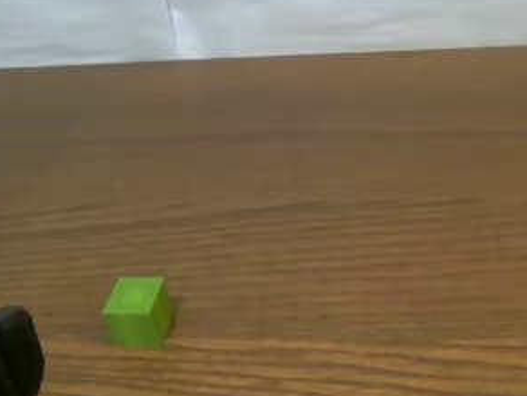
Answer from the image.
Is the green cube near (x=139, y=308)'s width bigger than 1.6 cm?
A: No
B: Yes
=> B
